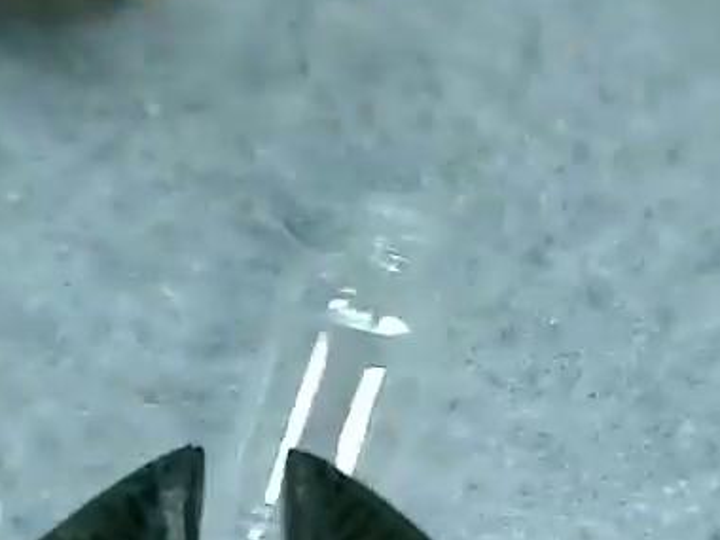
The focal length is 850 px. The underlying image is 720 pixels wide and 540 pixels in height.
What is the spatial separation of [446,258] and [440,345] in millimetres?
24

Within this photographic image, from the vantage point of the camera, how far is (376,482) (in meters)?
0.235

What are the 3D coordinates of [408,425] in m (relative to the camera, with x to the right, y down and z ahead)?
(0.013, 0.042, 0.233)

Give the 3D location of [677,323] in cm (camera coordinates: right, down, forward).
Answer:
(8.4, 1.4, 23.6)

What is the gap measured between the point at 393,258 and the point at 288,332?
0.109ft

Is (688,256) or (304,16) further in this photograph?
(688,256)

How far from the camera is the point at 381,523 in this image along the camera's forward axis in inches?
4.38

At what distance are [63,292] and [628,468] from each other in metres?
0.162

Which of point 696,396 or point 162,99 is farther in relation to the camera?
point 696,396

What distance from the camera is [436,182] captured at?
0.718 feet

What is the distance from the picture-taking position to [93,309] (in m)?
0.214

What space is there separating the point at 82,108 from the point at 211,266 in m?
0.049

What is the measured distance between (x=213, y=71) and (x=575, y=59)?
88 millimetres

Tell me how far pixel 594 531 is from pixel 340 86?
14.4 cm

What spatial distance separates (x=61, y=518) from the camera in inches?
8.86

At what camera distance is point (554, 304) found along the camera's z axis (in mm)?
230

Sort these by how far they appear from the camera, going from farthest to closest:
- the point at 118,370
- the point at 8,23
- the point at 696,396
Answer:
1. the point at 696,396
2. the point at 118,370
3. the point at 8,23

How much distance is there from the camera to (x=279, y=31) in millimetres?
206

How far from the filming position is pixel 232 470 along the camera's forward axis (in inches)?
9.02

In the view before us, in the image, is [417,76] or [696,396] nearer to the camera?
[417,76]

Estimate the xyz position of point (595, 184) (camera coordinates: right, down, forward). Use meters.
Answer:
(0.060, -0.021, 0.225)

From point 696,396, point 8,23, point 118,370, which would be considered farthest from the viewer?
point 696,396

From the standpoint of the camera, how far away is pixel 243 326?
220mm
